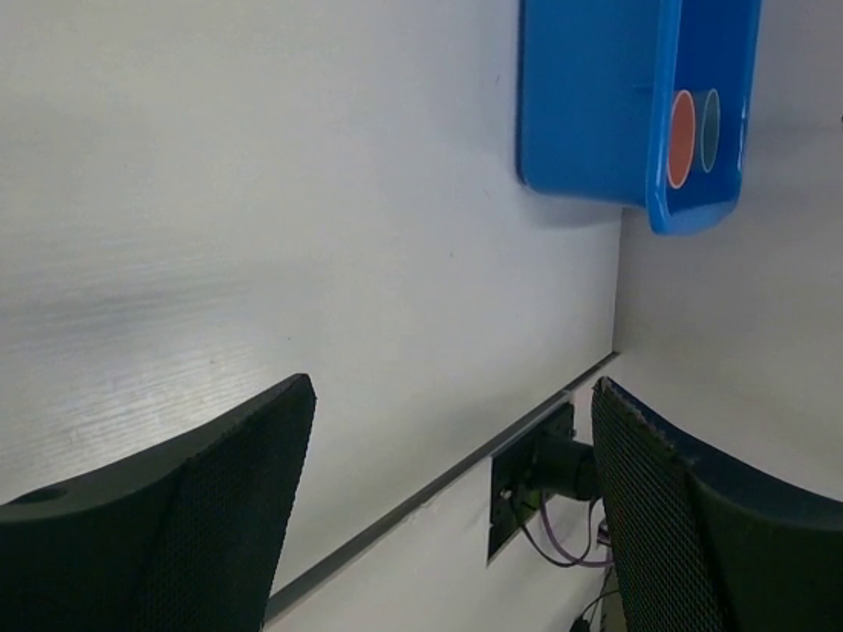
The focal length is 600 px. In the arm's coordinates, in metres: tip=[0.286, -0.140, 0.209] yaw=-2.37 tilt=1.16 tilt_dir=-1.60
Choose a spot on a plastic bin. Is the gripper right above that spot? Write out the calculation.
Plastic bin: pixel (631, 23)
Going straight down, the gripper lands at: (64, 307)
Error right in the picture ~ 0.367 m
Error up in the picture ~ 0.182 m
Picture right, in the arm's axes = (cos(yaw), sin(yaw)) = (cos(-2.37), sin(-2.37)) = (-0.717, -0.697)
Picture up, in the arm's axes = (-sin(yaw), cos(yaw)) = (0.697, -0.717)
Move = error right * picture right + error up * picture up = 0.367 * (-0.717, -0.697) + 0.182 * (0.697, -0.717) = (-0.136, -0.386) m
Goal = tip + move = (0.286, -0.140) + (-0.136, -0.386) = (0.150, -0.526) m
Length of the move = sqrt((-0.136)**2 + (-0.386)**2) = 0.409 m
Lined up (within 0.02 m)? 0.409 >= 0.02, so no
